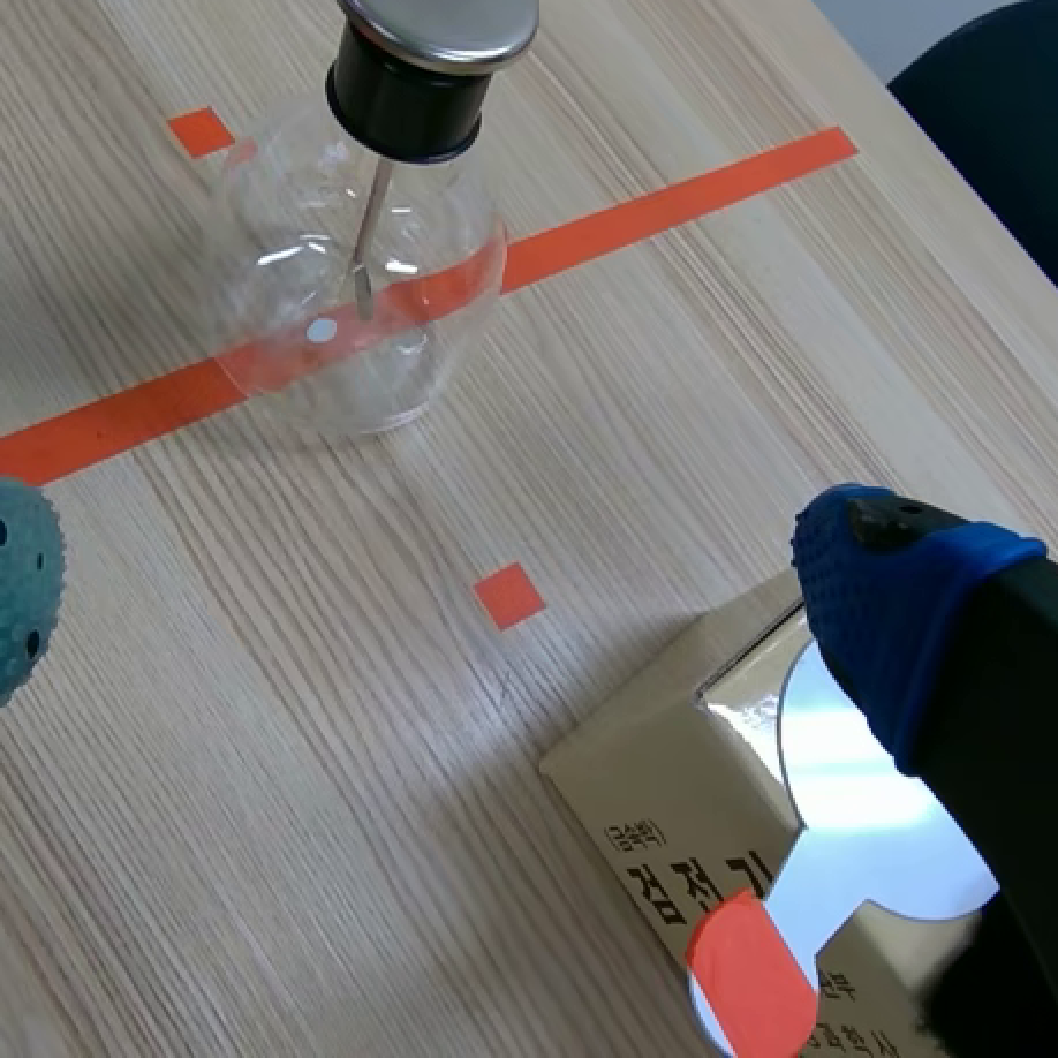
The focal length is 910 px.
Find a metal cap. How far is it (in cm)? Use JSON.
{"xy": [448, 10], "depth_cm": 19.9}
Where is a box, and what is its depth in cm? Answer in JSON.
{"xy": [669, 775], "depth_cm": 22.1}
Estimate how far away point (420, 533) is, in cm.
31.0
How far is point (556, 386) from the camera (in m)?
0.352
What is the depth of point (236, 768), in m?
0.261
